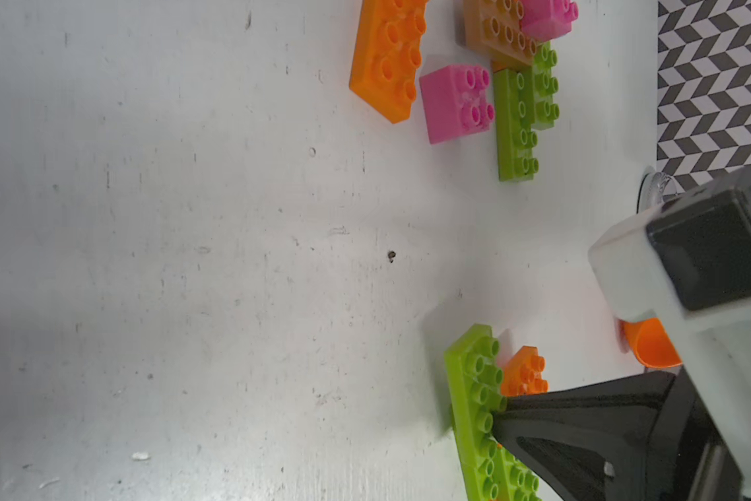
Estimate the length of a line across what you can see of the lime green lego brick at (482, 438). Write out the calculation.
Real span ≈ 9.3 cm
Edge pixels: (468, 330), (490, 500)
Apparent span = sqrt((490 - 468)^2 + (500 - 330)^2) = 171 px
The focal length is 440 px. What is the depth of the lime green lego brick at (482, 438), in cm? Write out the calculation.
Depth = focal length * real span / apparent span = 440 * 9.3 / 171 = 23.9 cm
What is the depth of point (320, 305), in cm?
18.5
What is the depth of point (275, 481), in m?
0.17
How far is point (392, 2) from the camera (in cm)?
19.3
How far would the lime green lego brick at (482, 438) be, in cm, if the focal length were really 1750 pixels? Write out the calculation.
Depth = focal length * real span / apparent span = 1750 * 9.3 / 171 = 95.2 cm
